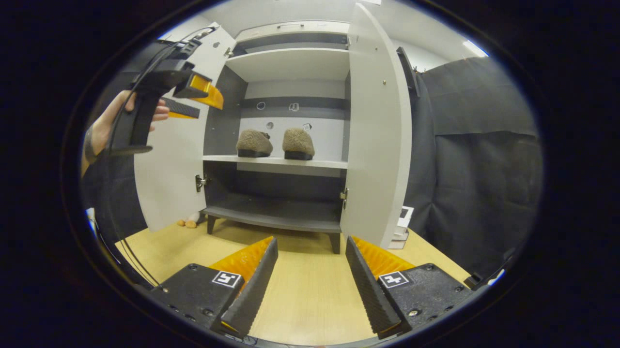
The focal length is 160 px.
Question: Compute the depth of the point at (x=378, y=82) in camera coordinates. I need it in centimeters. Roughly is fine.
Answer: About 17 centimeters.

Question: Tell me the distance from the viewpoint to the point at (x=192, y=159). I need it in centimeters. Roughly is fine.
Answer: Somewhere near 37 centimeters.

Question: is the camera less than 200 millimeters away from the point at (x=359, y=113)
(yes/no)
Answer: no

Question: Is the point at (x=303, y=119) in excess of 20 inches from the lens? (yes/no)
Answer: yes

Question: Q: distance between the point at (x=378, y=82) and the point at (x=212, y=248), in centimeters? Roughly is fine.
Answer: 62 centimeters

